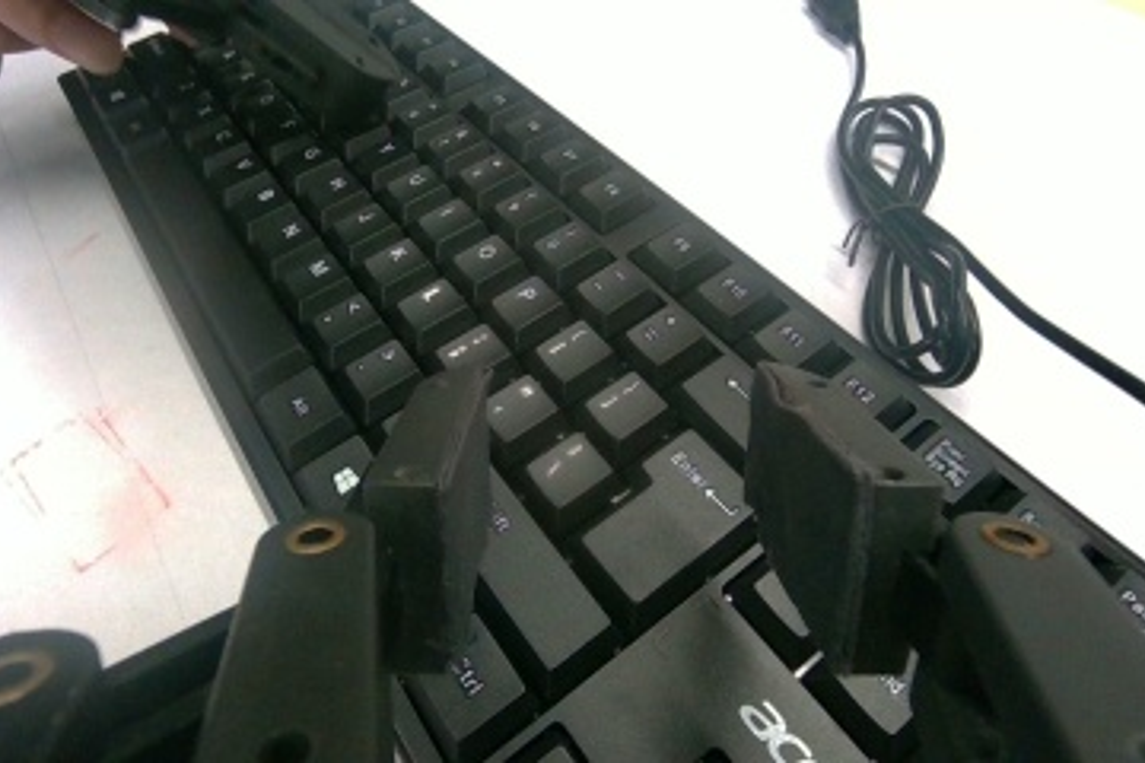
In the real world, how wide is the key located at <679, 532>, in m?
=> 0.019 m.
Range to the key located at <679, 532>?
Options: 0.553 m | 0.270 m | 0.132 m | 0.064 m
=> 0.132 m
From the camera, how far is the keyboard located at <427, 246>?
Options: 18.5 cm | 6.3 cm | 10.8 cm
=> 18.5 cm
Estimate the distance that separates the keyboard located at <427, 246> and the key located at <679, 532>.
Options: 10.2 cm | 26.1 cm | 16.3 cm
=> 10.2 cm
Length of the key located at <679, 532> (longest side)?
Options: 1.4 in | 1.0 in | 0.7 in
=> 1.4 in
